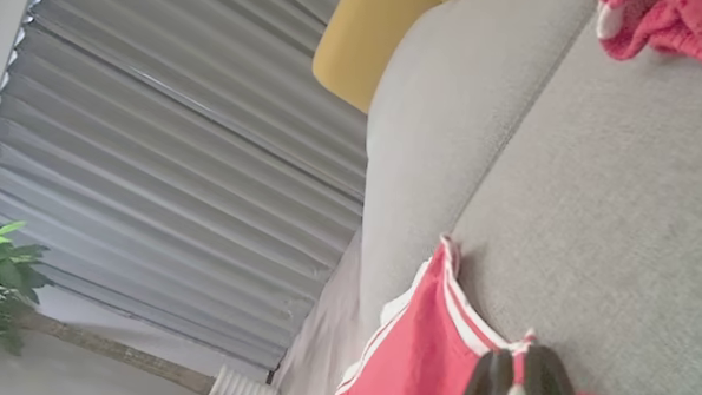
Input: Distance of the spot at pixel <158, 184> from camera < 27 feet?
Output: yes
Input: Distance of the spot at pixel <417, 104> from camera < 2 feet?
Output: no
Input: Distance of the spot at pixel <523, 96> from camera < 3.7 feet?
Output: yes
